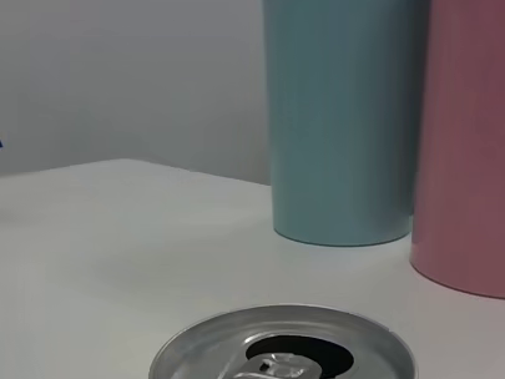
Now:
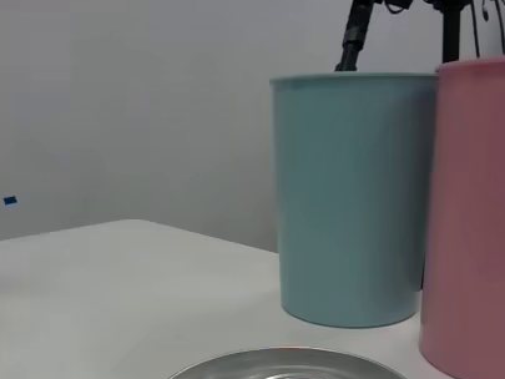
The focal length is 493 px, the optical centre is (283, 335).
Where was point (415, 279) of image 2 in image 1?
[409, 198]
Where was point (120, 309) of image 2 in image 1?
[111, 235]
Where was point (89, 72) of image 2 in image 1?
[71, 8]
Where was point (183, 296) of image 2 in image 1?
[175, 223]
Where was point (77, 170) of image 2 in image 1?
[64, 114]
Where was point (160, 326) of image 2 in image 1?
[152, 248]
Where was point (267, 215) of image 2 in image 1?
[260, 164]
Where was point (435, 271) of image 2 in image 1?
[429, 178]
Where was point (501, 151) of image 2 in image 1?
[498, 40]
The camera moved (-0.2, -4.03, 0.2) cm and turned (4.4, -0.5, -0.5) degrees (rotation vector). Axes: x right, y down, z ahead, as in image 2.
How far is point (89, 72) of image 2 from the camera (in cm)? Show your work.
Match in image 1: (71, 8)
Lens distortion: too large to triangulate
Estimated depth ≈ 136.6 cm
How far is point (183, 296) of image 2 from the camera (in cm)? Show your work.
Match in image 1: (175, 223)
Lens distortion: small
With the camera's turn undone = (175, 223) rotated by (-4.4, 0.5, 0.5) degrees = (182, 261)
Parallax in y = 261 - 296 = -35 px
Pixels from centre = 261 - 335 = -74 px
Depth = (focal length · move down - pixels from centre · move ahead) / parallax = (493 · (-4.03) - (-74) · 0.2) / (-35) = (-1986.79 - (-14.8)) / (-35) = -1971.99 / (-35) = 56.3 cm
